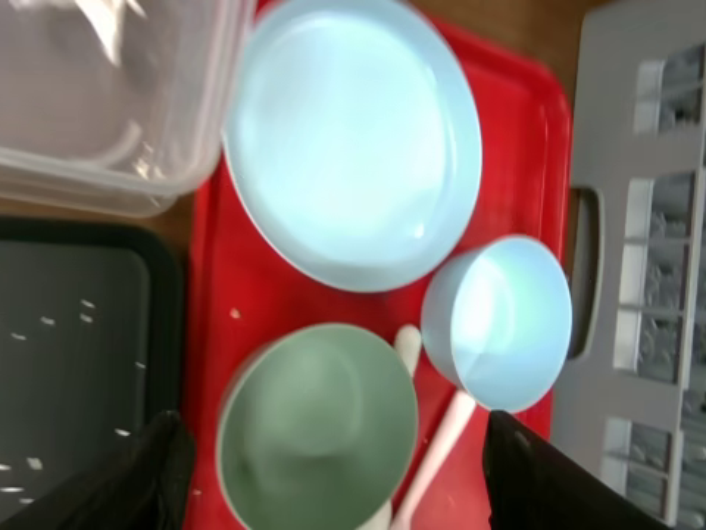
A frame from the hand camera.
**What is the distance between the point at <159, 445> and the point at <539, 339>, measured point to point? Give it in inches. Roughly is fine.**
Estimated: 13 inches.

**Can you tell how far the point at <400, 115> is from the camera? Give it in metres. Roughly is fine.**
Close to 0.33 metres.

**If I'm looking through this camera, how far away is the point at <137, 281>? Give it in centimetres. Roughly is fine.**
25 centimetres.

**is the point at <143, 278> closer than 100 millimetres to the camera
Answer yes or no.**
No.

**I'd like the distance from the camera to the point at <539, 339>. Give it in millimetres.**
The camera is 360 millimetres from the point at <539, 339>.

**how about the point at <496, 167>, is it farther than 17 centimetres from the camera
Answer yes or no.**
Yes.

